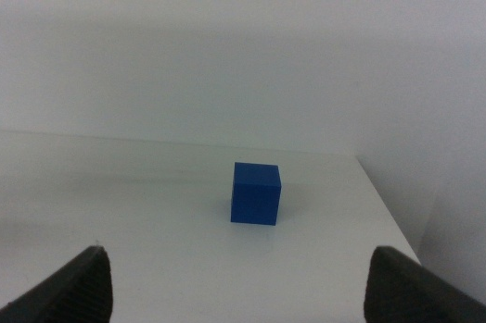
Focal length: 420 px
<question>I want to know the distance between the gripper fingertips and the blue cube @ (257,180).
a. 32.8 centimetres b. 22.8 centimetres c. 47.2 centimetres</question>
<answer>a</answer>
